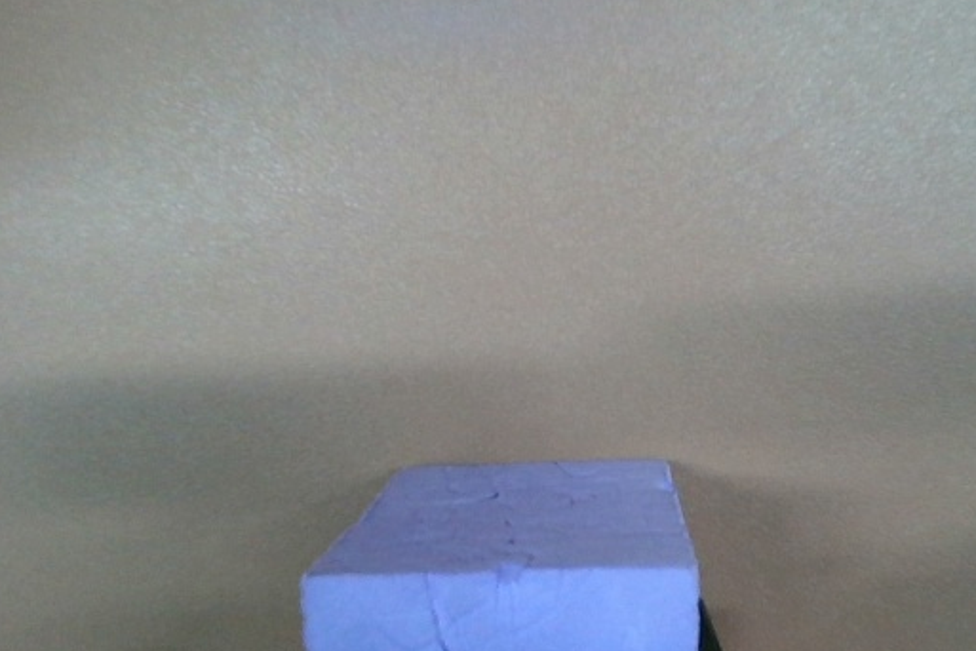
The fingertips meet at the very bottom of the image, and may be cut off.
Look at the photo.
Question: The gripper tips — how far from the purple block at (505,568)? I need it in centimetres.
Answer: 5.8

